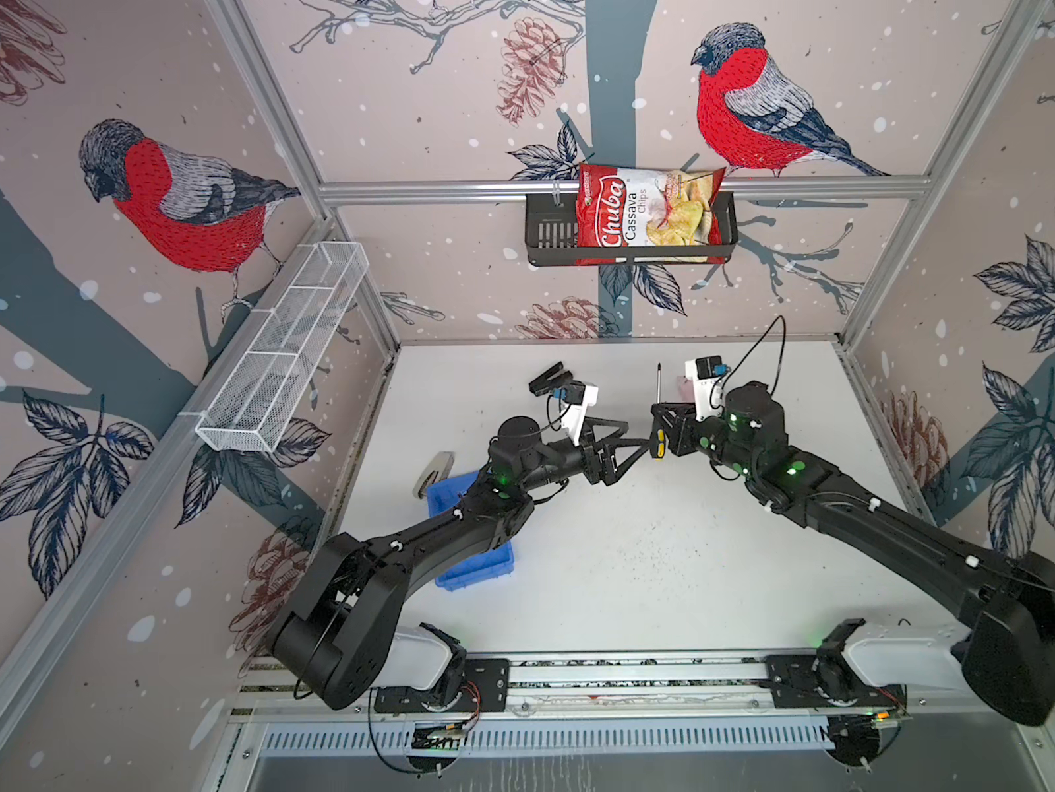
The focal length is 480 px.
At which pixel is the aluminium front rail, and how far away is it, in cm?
(742, 686), 75.9 cm
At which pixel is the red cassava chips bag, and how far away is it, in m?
(617, 207), 0.893 m
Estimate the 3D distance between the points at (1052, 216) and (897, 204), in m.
0.330
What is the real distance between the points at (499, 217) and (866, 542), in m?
0.874
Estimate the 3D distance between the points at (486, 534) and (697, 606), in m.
0.444
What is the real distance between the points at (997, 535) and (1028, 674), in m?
0.530
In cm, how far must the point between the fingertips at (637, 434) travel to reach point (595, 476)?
10.7
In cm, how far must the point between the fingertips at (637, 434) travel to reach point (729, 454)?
15.4
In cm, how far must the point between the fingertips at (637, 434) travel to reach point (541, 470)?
16.5
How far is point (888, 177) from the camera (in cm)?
95.0
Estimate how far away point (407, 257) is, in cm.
108.8
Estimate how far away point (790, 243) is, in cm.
108.0
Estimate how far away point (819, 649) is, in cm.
68.3
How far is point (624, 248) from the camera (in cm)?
90.4
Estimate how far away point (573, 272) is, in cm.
112.8
